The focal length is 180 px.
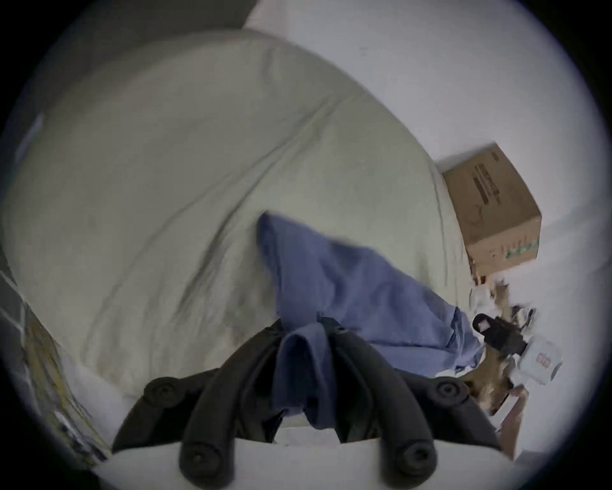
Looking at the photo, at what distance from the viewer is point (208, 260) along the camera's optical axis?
0.463 ft

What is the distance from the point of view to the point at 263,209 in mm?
181

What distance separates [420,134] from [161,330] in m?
1.278

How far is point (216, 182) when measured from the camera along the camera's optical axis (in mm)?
163

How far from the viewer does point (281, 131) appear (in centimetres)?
23.0

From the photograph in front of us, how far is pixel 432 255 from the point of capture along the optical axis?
1.195ft

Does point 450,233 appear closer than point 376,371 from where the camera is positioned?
No

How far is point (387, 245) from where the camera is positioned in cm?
27.1

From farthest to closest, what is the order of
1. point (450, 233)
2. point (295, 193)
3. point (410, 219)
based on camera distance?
point (450, 233), point (410, 219), point (295, 193)

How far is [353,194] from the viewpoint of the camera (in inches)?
10.43

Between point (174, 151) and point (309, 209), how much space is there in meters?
0.171

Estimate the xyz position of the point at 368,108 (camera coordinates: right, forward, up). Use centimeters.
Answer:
(22.8, 51.8, 50.5)

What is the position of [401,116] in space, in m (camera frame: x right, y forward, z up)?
(0.528, 0.745, 0.717)

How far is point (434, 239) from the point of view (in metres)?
0.406

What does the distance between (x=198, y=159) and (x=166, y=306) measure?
148 millimetres

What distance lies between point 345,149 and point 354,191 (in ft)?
0.326

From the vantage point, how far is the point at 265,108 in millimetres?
231

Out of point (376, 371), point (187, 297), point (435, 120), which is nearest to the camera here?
point (376, 371)

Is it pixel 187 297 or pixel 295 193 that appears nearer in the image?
pixel 187 297

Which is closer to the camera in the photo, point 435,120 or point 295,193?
point 295,193

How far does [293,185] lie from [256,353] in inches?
7.31

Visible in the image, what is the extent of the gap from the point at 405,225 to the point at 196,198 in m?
0.351

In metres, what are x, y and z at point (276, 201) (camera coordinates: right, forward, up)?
(-0.033, 0.191, 0.049)
